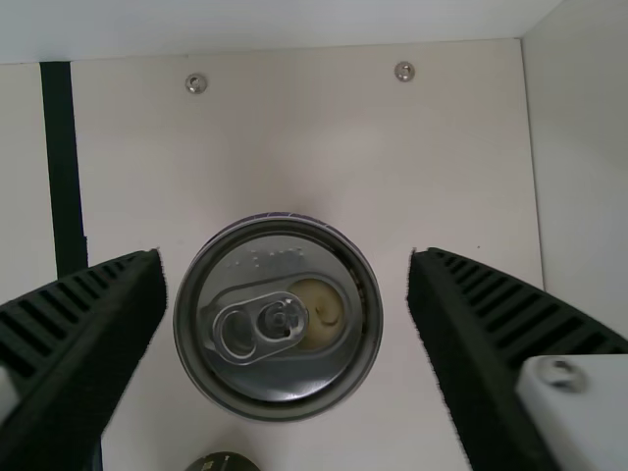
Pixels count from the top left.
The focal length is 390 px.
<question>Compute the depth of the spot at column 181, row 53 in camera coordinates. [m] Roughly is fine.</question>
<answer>0.25 meters</answer>
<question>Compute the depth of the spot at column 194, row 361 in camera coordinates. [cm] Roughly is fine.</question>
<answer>10 centimeters</answer>
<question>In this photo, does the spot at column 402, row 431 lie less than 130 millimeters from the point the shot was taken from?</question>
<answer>no</answer>
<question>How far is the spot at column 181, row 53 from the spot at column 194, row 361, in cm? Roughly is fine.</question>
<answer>22 centimeters</answer>
